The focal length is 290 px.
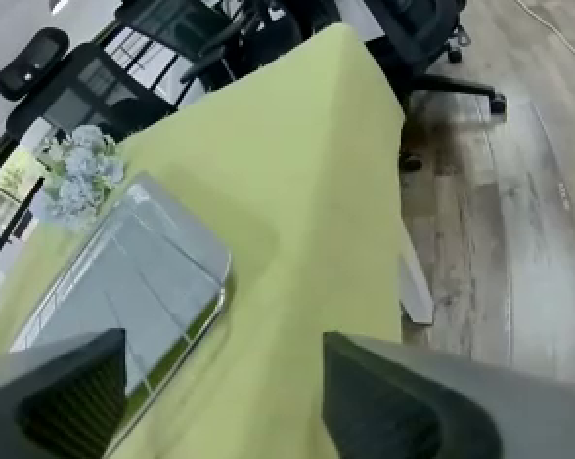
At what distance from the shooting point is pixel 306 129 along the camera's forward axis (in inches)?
7.92

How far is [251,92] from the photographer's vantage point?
0.283m

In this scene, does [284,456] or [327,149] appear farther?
[327,149]

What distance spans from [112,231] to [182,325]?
177 mm

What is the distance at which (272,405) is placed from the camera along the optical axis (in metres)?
0.125

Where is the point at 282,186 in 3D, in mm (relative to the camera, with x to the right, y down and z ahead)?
(-3, -27, 184)

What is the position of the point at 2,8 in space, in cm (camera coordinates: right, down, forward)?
(-431.7, -345.1, 248.7)

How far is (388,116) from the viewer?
30.8 centimetres

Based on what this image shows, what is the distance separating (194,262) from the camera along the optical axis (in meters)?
0.182

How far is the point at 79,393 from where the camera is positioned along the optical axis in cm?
5.7

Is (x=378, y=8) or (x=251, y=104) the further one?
(x=378, y=8)

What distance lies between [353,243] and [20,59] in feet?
3.994

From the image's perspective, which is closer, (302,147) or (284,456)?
(284,456)

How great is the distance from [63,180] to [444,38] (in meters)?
0.918

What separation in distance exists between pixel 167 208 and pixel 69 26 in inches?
239.31

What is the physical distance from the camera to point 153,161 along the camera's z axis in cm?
33.5

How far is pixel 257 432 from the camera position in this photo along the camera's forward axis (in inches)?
4.62
